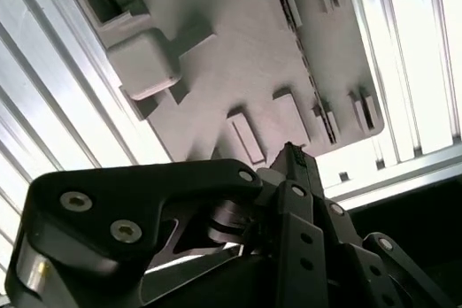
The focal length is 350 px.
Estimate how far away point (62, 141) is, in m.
0.35
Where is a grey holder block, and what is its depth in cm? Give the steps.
Pixel: (141, 62)
Endpoints: (120, 78), (166, 53)
Span in pixels = sqrt((166 - 120)**2 + (78 - 53)**2) = 52 px
Actual span ~ 2.8 cm
Depth = focal length * actual span / span in pixels = 350 * 2.8 / 52 = 18.8 cm
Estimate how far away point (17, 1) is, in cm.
29.1
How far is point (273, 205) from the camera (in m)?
0.12
